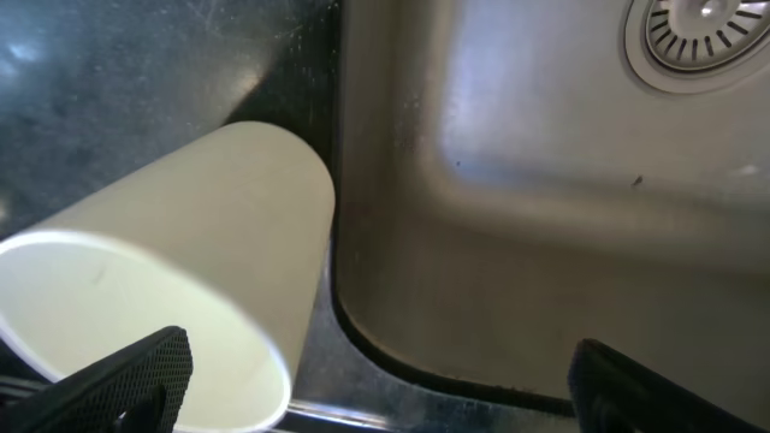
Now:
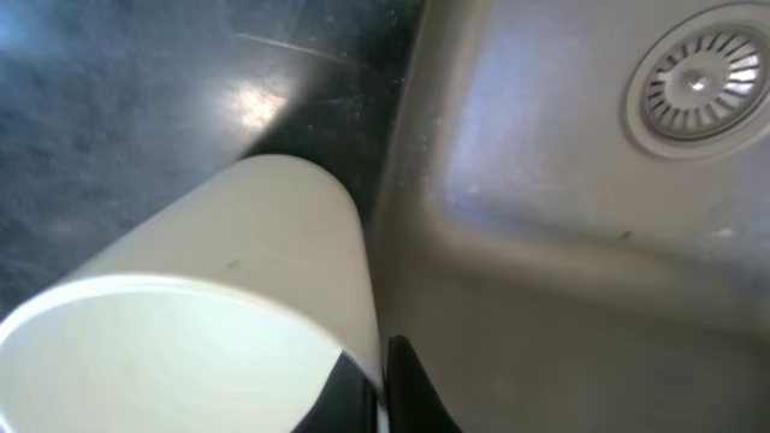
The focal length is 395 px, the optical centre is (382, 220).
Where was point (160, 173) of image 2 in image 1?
[132, 130]
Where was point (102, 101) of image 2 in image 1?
[67, 62]
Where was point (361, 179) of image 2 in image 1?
[316, 118]
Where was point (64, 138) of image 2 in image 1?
[41, 103]
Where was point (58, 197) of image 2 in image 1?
[47, 163]
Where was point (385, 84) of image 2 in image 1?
[323, 15]
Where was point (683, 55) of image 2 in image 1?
out of view
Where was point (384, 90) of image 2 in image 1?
[323, 21]
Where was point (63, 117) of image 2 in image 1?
[36, 81]
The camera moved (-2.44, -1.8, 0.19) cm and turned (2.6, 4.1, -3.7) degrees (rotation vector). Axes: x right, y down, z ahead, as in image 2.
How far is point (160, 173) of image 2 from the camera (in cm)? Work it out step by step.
In image 1: (132, 130)
Lens distortion: small
Without the rotation = (132, 130) rotated by (-2.6, -4.1, 3.7) degrees = (100, 127)
Parallax in x = 100 − 160 = -60 px
Pixels from centre = 100 − 382 = -282 px
Depth = (focal length × move right − pixels from centre × move ahead) ÷ parallax = (395 × (-2.44) − (-282) × 0.19) ÷ (-60) = (-963.8 − (-53.58)) ÷ (-60) = -910.22 ÷ (-60) = 15.2 cm
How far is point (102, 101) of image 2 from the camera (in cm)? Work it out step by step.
In image 1: (67, 62)
Lens distortion: small
Without the rotation = (67, 62) rotated by (-2.6, -4.1, 3.7) degrees = (36, 52)
Parallax in x = 36 − 102 = -66 px
Pixels from centre = 36 − 382 = -346 px
Depth = (focal length × move right − pixels from centre × move ahead) ÷ parallax = (395 × (-2.44) − (-346) × 0.19) ÷ (-66) = (-963.8 − (-65.74)) ÷ (-66) = -898.06 ÷ (-66) = 13.6 cm
